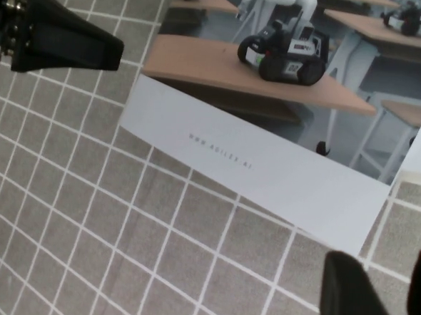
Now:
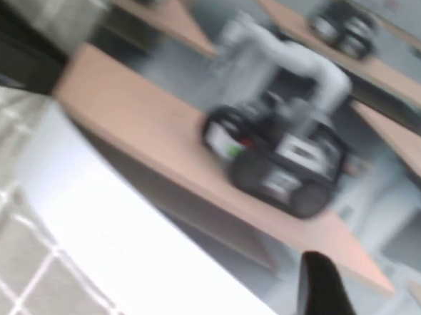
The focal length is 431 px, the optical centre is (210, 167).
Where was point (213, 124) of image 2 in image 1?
[247, 48]
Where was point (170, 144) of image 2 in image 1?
[221, 69]
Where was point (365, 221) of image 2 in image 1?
[346, 73]
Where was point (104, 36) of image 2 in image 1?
[169, 26]
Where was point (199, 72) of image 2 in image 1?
[231, 23]
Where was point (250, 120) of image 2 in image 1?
[264, 38]
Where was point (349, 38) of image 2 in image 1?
out of view
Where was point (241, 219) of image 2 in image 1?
[272, 99]
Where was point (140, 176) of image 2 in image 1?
[206, 95]
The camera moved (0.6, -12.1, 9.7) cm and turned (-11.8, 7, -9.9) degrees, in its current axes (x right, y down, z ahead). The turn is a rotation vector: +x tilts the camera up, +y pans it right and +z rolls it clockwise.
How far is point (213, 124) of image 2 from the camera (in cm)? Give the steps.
In image 1: (247, 48)
Lens distortion: small
With the camera's turn undone = (247, 48) rotated by (11.8, -7, 9.9) degrees = (225, -49)
Shift in y = -49 - 124 = -173 px
Pixels from centre = -49 - 167 = -216 px
Depth = (focal length * move down - pixels from centre * move ahead) / shift = (431 * (-12.1) - (-216) * 9.7) / (-173) = (-5215.1 - (-2095.2)) / (-173) = -3119.9 / (-173) = 18.0 cm
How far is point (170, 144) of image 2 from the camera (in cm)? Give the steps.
In image 1: (221, 69)
Lens distortion: small
With the camera's turn undone = (221, 69) rotated by (11.8, -7, 9.9) degrees = (193, -31)
Shift in y = -31 - 144 = -175 px
Pixels from centre = -31 - 167 = -198 px
Depth = (focal length * move down - pixels from centre * move ahead) / shift = (431 * (-12.1) - (-198) * 9.7) / (-175) = (-5215.1 - (-1920.6)) / (-175) = -3294.5 / (-175) = 18.8 cm
